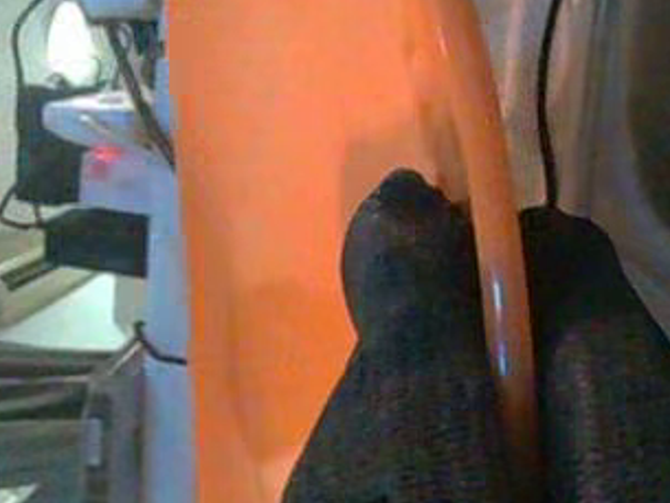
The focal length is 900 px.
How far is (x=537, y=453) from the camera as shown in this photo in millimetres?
69

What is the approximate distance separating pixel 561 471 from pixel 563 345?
0.01 m

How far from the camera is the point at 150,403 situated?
54.1cm

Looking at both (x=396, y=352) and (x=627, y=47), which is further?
(x=627, y=47)

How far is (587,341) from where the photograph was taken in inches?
2.68

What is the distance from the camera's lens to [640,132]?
0.39m

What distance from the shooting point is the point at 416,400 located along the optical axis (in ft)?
0.21

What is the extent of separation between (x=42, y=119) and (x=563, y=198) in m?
0.31

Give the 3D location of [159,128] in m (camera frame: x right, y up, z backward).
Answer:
(-0.098, 0.070, -0.510)

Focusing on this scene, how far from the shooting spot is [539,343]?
0.237ft

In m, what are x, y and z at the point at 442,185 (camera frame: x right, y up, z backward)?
(0.014, 0.009, -0.117)

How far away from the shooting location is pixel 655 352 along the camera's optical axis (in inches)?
2.66

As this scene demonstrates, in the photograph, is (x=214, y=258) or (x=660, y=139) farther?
(x=660, y=139)

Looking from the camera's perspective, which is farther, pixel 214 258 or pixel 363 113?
pixel 214 258

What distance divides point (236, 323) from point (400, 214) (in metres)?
0.18

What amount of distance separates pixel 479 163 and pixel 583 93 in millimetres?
399

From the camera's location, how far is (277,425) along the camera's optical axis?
0.763 feet

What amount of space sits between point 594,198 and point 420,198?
0.36m

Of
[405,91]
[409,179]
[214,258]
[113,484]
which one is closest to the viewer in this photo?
[409,179]

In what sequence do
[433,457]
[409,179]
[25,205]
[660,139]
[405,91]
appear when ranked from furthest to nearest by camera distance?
[25,205]
[660,139]
[405,91]
[409,179]
[433,457]

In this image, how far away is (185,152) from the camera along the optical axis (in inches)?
10.96

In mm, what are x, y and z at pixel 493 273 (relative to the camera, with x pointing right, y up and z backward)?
(13, -2, -74)

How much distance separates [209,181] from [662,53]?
9.38 inches
